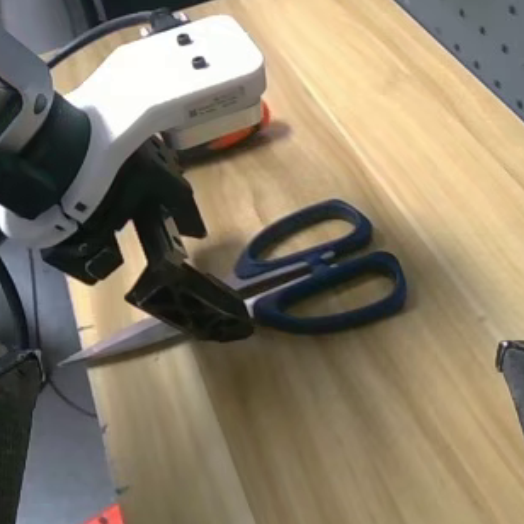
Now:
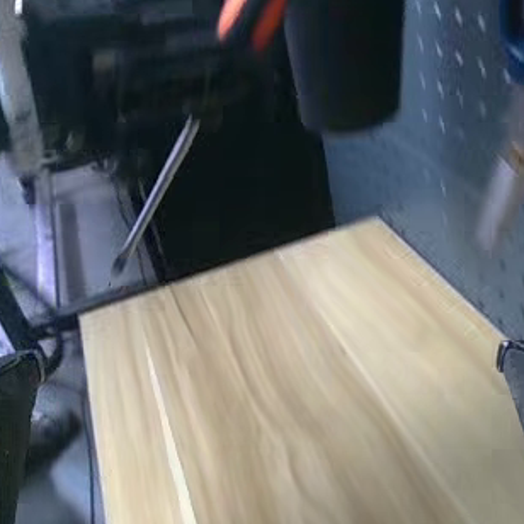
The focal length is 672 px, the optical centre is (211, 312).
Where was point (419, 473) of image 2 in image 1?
[388, 208]
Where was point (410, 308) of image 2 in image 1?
[382, 50]
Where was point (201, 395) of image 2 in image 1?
hidden
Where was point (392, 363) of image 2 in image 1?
[361, 104]
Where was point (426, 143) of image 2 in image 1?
out of view
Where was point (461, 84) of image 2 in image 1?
out of view
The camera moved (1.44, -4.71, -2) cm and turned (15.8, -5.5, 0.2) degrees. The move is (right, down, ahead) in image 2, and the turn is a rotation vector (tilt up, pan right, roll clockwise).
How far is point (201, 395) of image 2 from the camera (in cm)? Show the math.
In image 1: hidden, so can't triangulate
Depth ~ 46.7 cm
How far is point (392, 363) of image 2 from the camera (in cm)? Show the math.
In image 1: (361, 104)
Lens distortion: small
Corrected for the turn = (361, 104) rotated by (-15.8, 5.5, -0.2) degrees = (422, 292)
Shift in y = 292 - 363 = -71 px
Pixels from centre = 292 - 312 = -20 px
Depth = (focal length * move down - pixels from centre * move ahead) / shift = (672 * (-4.71) - (-20) * (-2)) / (-71) = (-3165.12 - 40) / (-71) = -3205.12 / (-71) = 45.1 cm
